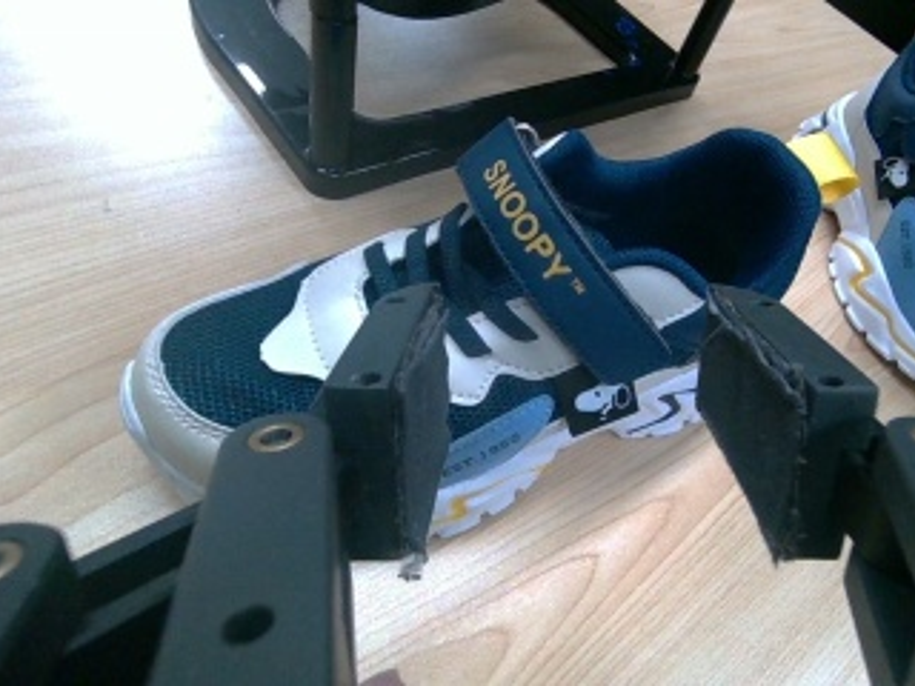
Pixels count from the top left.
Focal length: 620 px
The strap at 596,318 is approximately 20 mm in width.
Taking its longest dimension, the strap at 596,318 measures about 77 mm.
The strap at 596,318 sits 160 mm from the camera.
